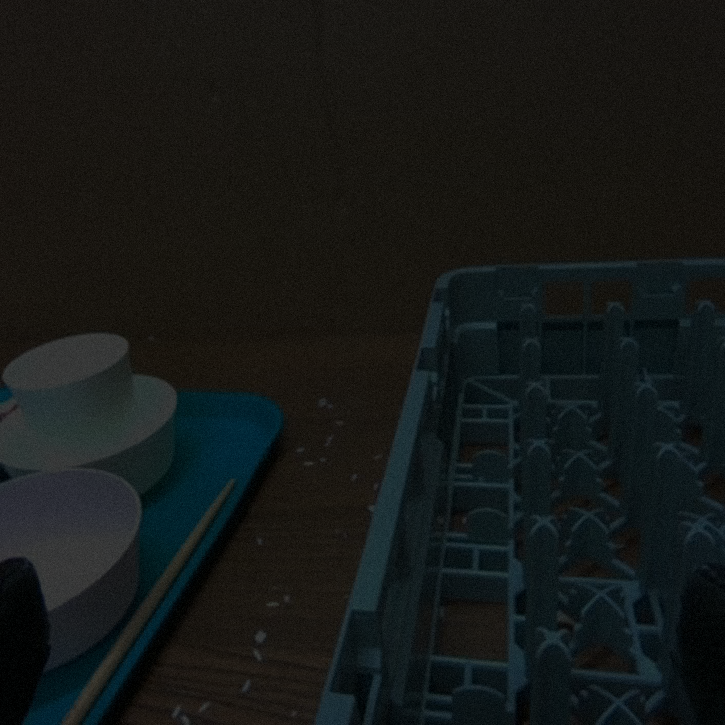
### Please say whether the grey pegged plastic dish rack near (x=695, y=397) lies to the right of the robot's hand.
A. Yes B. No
A. Yes

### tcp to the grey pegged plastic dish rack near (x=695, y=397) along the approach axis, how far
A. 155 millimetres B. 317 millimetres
B. 317 millimetres

